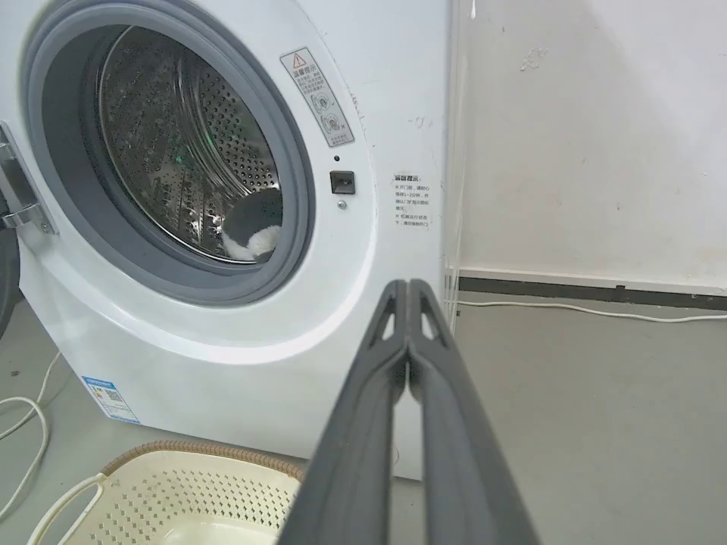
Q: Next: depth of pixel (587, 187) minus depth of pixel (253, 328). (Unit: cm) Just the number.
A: 26.3
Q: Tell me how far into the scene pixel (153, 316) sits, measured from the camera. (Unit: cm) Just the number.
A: 53.6
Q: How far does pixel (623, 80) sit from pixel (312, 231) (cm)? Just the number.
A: 67.6
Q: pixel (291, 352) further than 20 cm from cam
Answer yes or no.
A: yes
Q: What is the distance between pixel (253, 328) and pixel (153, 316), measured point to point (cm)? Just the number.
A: 15.6
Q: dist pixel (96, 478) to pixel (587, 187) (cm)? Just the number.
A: 96.3
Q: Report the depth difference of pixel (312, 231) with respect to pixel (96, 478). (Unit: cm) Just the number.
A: -8.5
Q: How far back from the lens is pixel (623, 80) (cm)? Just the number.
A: 64.0
